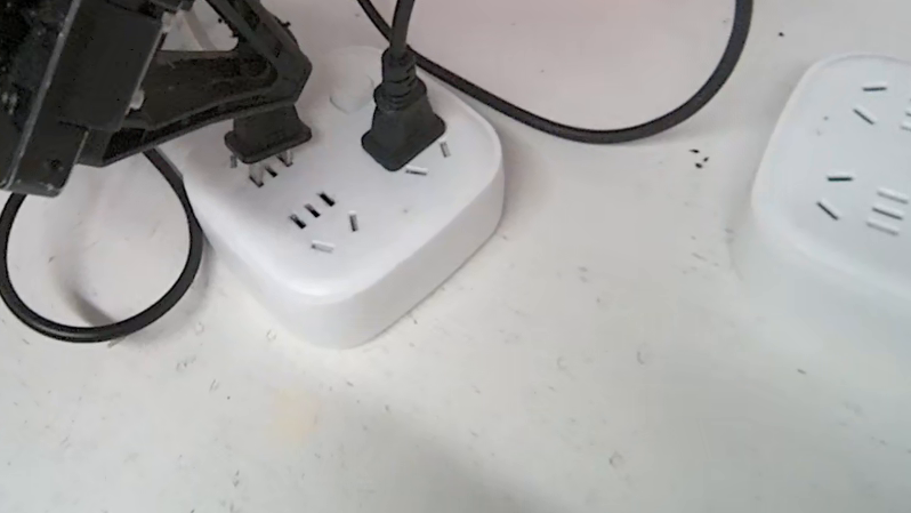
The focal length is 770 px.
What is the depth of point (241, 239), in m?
0.26
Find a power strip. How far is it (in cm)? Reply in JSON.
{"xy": [337, 234], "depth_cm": 25.3}
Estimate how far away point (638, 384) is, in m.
0.24
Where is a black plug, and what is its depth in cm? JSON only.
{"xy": [404, 129], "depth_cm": 26.0}
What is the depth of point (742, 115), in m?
0.30
